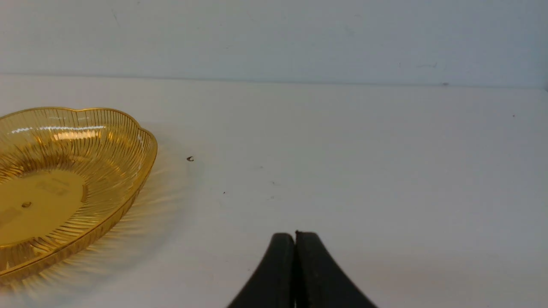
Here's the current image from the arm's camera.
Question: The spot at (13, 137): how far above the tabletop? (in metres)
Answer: 0.023

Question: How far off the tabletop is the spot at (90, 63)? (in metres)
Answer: 0.020

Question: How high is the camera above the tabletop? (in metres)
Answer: 0.240

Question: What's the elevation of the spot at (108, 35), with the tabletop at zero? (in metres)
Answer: 0.063

